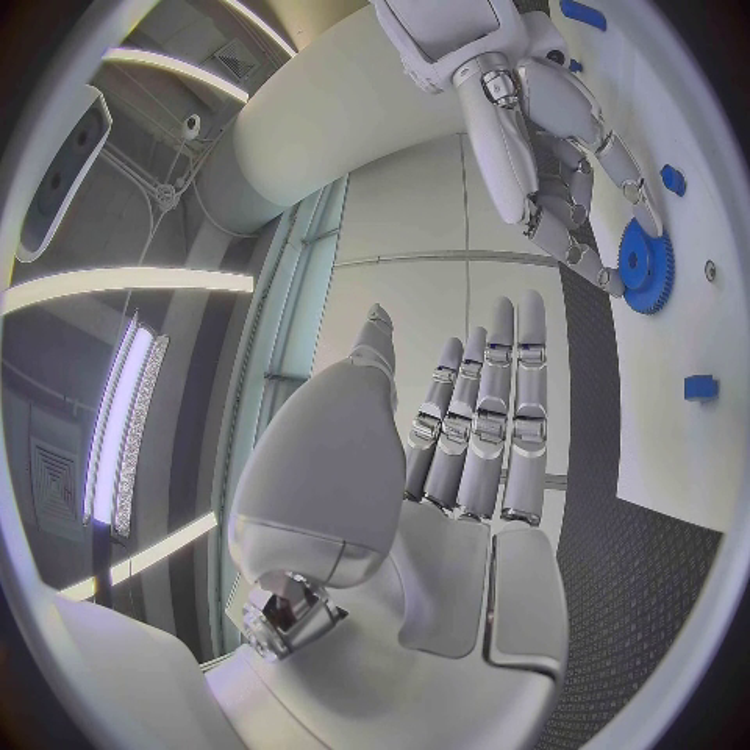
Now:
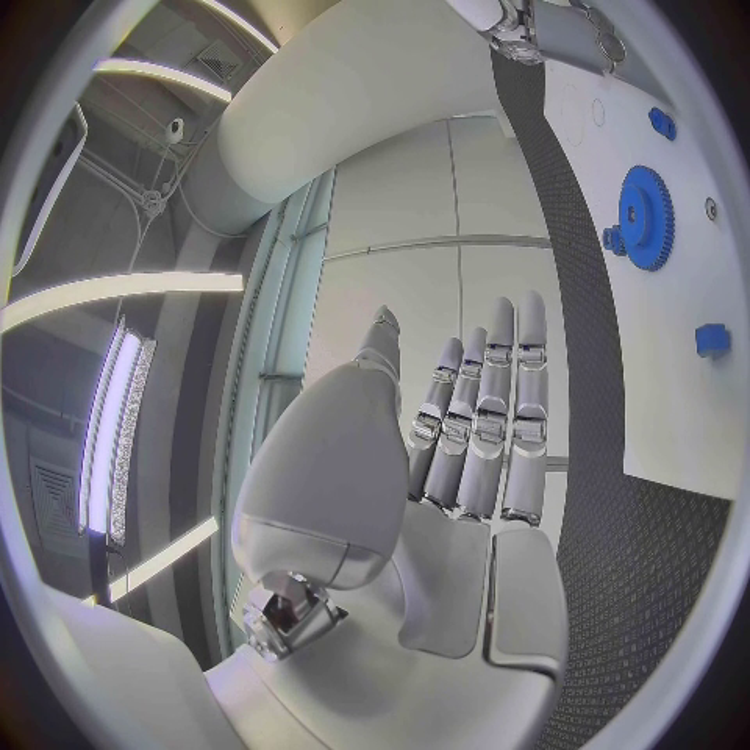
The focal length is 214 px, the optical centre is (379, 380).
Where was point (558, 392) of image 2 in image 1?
[560, 410]
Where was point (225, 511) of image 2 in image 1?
[224, 507]
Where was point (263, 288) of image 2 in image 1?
[272, 289]
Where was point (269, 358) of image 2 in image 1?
[275, 358]
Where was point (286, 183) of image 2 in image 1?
[299, 187]
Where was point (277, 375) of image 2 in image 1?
[282, 376]
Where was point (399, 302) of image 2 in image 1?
[408, 311]
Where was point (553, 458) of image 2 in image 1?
[553, 476]
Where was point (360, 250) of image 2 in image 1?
[370, 259]
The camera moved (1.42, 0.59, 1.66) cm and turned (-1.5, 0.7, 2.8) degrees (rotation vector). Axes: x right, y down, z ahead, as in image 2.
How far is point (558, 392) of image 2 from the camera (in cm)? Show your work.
Match in image 1: (560, 410)
Lens distortion: too large to triangulate
Depth ≈ 76.9 cm
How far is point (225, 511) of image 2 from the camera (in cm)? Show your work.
Match in image 1: (224, 507)
Lens distortion: too large to triangulate
Depth ≈ 152.0 cm
